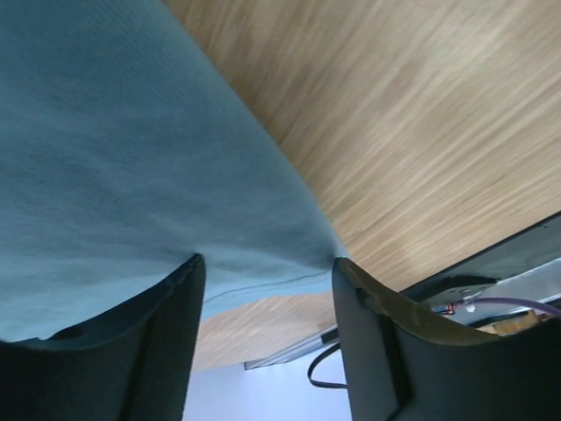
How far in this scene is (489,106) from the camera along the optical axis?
0.338 ft

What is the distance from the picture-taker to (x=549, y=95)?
10.5 cm

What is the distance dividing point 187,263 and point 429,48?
0.321ft

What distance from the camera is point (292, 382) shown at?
24.49 inches

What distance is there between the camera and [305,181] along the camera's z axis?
11.6cm

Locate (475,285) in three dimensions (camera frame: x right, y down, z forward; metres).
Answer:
(0.170, 0.066, 0.321)

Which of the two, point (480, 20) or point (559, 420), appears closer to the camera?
point (559, 420)

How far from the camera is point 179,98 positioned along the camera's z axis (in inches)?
2.79

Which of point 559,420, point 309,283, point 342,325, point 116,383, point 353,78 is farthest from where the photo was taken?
point 309,283

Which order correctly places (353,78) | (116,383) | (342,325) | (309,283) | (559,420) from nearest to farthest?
(559,420) < (116,383) < (353,78) < (342,325) < (309,283)

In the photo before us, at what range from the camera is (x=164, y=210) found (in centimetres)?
10.6

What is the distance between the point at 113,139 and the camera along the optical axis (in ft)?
0.252

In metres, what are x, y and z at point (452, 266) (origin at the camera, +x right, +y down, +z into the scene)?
(0.127, 0.042, 0.274)

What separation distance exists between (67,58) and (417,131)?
0.087m

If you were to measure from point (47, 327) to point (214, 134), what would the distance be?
145mm

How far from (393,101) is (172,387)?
93mm

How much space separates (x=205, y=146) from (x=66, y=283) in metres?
0.087

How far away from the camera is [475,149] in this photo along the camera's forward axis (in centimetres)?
12.3

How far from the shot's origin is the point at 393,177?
12.8 cm

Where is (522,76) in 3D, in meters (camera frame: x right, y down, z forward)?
(0.062, -0.034, 0.094)

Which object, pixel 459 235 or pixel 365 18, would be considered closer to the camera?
pixel 365 18

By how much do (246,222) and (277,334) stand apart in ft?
0.911
